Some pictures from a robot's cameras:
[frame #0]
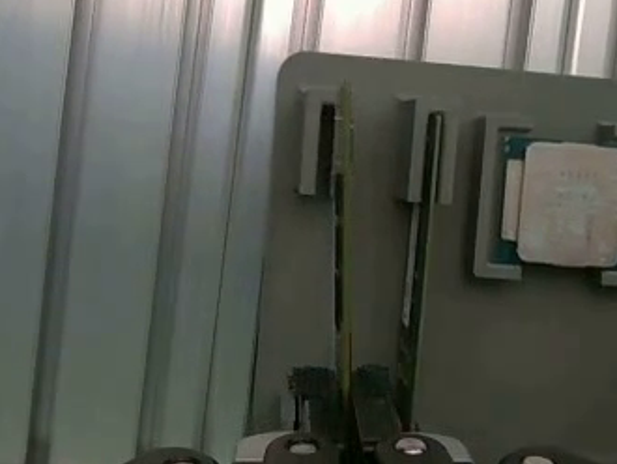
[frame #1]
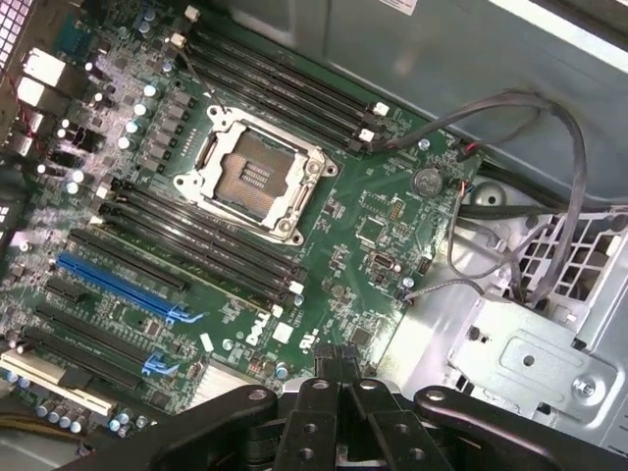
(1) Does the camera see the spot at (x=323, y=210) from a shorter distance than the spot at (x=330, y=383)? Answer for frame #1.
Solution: No.
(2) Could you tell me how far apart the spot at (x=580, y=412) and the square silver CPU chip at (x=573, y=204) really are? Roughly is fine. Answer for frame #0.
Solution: 8 centimeters.
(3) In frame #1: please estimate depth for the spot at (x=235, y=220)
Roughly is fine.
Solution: 28 centimeters.
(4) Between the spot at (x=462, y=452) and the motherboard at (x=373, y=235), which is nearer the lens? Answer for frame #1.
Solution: The spot at (x=462, y=452).
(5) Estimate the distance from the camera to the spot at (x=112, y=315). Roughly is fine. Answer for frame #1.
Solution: 29 centimeters.
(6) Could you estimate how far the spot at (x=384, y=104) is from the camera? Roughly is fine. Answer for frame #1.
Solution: 26 centimeters.
